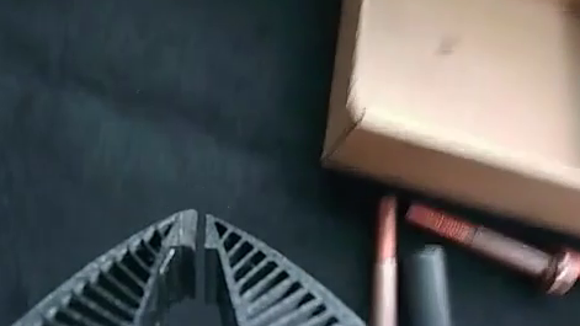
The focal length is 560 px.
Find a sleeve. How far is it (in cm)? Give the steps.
Location: (427, 295)
Edge pixels: (401, 299), (450, 295)
Size in pixels = √((450 − 401)² + (299 − 295)²) = 49 px
Real size ≈ 1.7 cm
Depth = focal length × real size / size in pixels = 560 × 1.7 / 49 = 19.4 cm
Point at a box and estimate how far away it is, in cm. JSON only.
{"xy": [446, 169], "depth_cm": 20.4}
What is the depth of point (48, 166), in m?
0.191
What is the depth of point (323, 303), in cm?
9.9
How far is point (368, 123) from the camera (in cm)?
18.4
